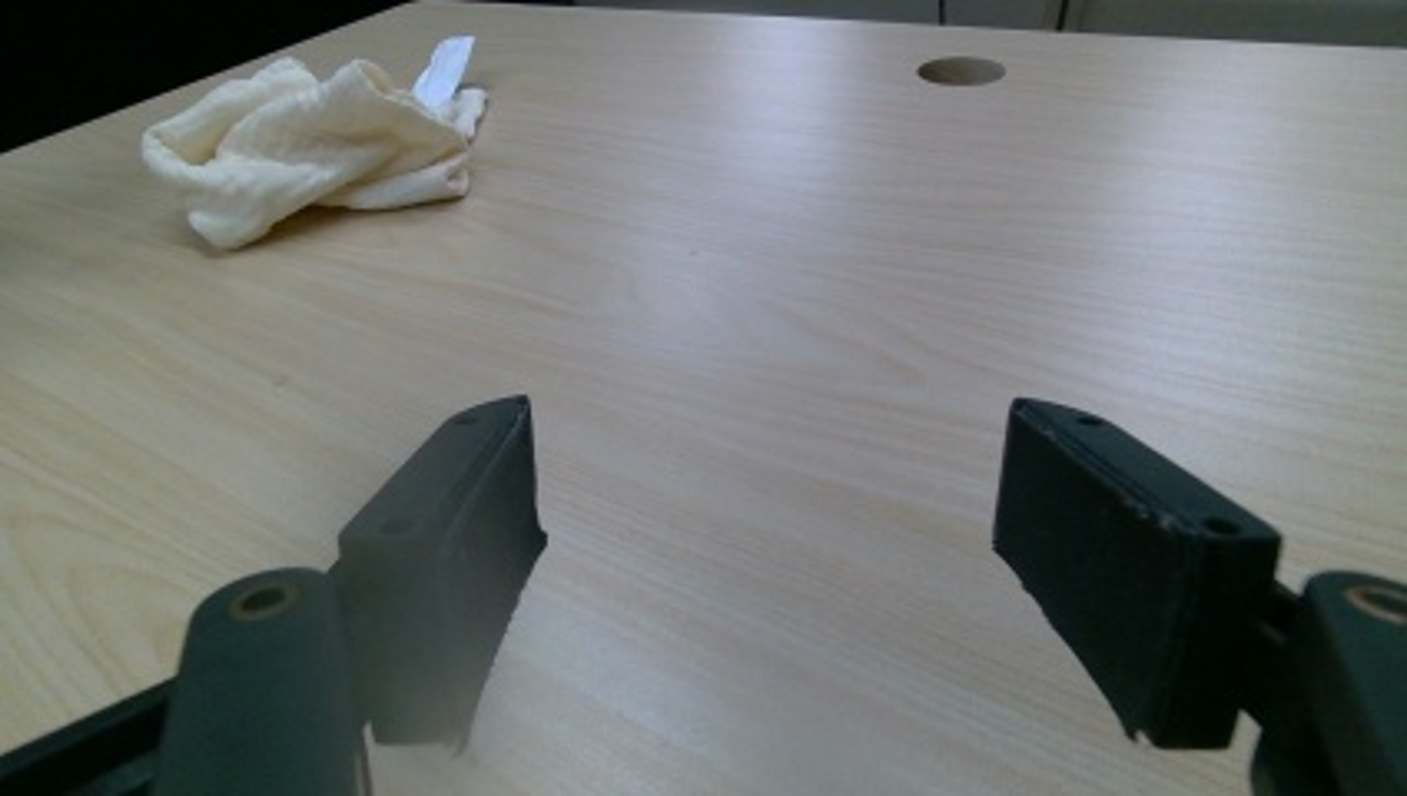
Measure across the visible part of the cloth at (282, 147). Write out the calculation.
True span ≈ 18.5 cm
Edges: (158, 176), (484, 102)
Apparent span = sqrt((484 - 158)^2 + (176 - 102)^2) = 334 px
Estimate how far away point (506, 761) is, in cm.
15.0
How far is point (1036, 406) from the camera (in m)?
0.094
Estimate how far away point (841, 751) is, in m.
0.146
